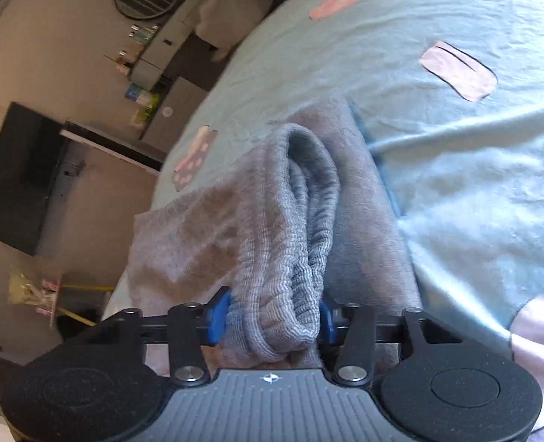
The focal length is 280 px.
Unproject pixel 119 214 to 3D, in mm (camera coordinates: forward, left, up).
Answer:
(1920, 1176, 54)

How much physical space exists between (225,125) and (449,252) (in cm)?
41.9

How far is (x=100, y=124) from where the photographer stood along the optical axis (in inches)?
60.82

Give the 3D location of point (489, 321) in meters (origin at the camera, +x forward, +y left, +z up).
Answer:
(0.108, -0.117, -0.053)

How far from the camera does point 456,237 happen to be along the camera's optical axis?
14.1cm

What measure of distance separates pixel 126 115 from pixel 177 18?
0.746 m

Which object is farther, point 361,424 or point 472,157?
point 472,157

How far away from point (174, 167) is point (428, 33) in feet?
1.826

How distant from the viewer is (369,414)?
43mm

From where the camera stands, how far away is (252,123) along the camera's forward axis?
0.392 m

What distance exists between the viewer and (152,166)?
64.67 inches

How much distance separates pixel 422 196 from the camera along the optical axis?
169 millimetres

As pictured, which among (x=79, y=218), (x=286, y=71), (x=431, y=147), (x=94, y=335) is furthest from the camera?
(x=79, y=218)

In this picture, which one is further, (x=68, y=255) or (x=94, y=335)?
(x=68, y=255)

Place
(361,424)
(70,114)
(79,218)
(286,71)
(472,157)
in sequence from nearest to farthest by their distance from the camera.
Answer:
(361,424) < (472,157) < (286,71) < (70,114) < (79,218)

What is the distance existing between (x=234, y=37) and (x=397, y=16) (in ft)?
4.211

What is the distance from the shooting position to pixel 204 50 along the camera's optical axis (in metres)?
1.403

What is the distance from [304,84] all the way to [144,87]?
159.8 centimetres

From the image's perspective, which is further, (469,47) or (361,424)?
(469,47)

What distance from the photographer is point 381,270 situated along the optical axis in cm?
15.5

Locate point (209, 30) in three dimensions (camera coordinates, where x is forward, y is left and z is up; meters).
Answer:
(1.159, 0.322, 0.978)

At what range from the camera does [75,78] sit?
1.336 meters

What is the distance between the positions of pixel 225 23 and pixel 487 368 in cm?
154.1
